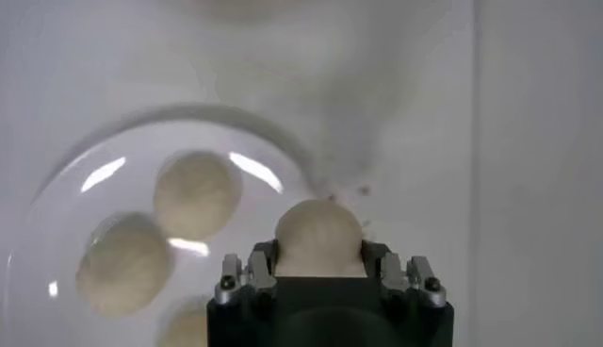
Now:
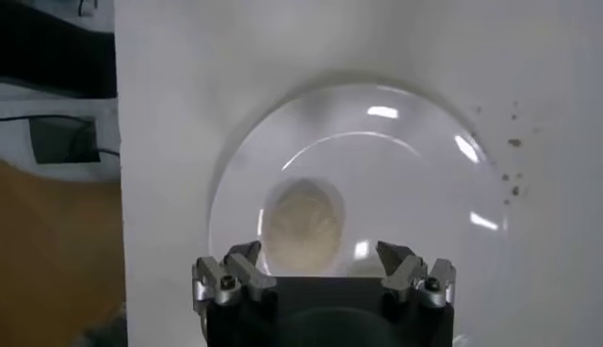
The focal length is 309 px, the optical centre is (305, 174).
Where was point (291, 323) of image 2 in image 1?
on the gripper
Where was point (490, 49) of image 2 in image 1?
[314, 153]
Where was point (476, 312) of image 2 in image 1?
out of view
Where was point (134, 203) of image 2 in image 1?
out of view
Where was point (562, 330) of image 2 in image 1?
out of view
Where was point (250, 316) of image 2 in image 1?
on the gripper
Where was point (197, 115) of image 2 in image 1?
[28, 160]
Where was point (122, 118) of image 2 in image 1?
out of view
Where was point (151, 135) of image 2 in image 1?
out of view
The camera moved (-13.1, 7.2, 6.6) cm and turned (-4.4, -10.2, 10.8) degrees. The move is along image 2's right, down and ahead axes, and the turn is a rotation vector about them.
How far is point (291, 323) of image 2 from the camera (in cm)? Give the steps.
In image 1: it moves with the camera, so can't triangulate
Depth by eye ≈ 13.0 cm
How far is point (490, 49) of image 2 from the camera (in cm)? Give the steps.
In image 1: (314, 153)
Lens distortion: small
With the camera's turn undone = (314, 153) rotated by (4.4, 10.2, -10.8) degrees = (363, 122)
Shift in x = 363 − 490 = -127 px
Pixels from centre = 363 − 305 = 58 px
Depth = (focal length × move right − pixels from centre × move ahead) / shift = (309 × (-13.1) − 58 × 6.6) / (-127) = (-4047.9 − 382.8) / (-127) = -4430.7 / (-127) = 34.9 cm
